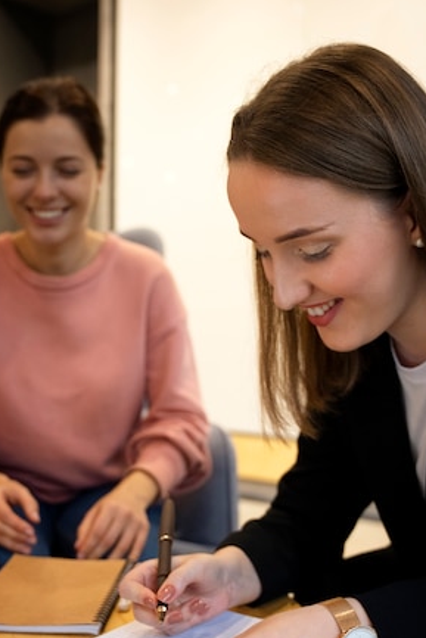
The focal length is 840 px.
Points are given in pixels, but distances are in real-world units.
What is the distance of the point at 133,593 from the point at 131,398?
0.79 m

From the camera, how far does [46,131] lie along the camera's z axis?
62.7 inches

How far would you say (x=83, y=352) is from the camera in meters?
1.64

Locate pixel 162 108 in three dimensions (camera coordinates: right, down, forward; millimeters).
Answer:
(-176, -739, 2941)

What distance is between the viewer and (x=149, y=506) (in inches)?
59.5

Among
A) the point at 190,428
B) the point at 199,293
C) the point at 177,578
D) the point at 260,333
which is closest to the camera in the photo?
the point at 177,578

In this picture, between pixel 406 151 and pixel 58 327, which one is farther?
pixel 58 327

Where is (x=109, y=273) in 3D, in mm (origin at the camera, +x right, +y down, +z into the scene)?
(-209, -93, 1699)

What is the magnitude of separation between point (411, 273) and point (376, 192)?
128 mm

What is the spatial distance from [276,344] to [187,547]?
0.57 m

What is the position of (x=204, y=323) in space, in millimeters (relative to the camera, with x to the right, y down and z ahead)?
(-30, 15, 2838)

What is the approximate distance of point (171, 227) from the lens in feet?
9.62

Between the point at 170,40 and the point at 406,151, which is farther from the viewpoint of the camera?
the point at 170,40

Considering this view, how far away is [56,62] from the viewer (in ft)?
12.2

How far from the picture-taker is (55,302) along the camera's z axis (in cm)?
165

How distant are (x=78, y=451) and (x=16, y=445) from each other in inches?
4.8

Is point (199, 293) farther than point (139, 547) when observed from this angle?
Yes

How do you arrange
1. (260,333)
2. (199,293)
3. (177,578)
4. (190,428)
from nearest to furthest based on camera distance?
(177,578), (260,333), (190,428), (199,293)

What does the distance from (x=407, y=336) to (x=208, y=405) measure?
184 centimetres

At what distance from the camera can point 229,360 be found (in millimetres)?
2782

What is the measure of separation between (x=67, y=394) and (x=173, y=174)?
1472 millimetres

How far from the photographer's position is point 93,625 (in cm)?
89

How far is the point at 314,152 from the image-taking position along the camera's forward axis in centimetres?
87
